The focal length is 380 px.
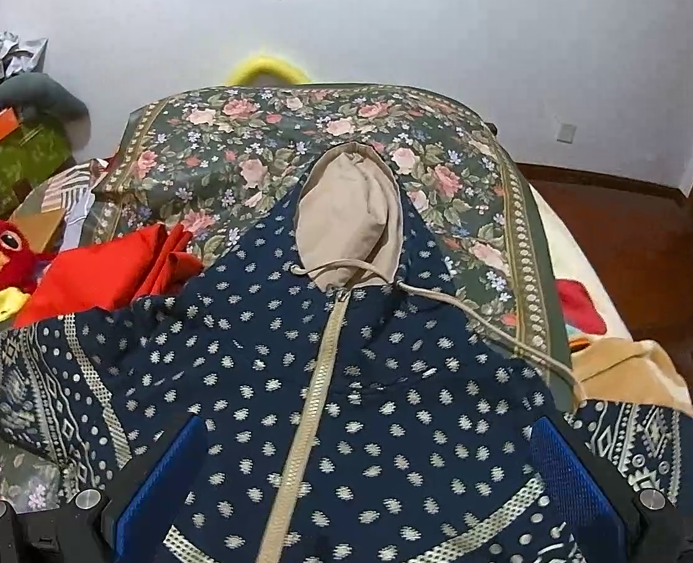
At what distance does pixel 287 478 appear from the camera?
0.796 ft

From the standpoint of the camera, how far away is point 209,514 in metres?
0.216

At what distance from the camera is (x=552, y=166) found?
4.941 ft

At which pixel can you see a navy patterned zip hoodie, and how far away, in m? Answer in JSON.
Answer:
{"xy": [378, 415], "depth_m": 0.284}

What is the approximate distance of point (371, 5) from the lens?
1.084 m

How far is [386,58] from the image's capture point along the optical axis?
123.0 centimetres

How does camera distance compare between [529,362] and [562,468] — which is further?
[529,362]

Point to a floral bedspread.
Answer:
[316,148]

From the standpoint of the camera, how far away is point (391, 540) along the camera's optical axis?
201 mm

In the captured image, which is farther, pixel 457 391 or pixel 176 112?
pixel 176 112

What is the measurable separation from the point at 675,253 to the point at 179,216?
1.790m

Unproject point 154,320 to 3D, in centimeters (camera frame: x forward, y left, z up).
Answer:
(33.7, 18.5, -3.5)

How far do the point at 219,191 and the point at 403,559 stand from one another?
553mm

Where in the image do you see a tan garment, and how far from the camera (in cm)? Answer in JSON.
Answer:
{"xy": [619, 371], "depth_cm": 30.0}

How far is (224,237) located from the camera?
18.21 inches

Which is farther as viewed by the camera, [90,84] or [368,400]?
[90,84]

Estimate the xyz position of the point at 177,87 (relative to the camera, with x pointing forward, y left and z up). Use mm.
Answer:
(1280, 676, 778)

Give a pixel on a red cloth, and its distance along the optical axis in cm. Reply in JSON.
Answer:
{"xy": [118, 271], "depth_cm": 40.1}

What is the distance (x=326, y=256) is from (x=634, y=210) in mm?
1746

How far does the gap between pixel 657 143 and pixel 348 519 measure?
6.726 feet

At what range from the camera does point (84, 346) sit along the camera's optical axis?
0.309 metres
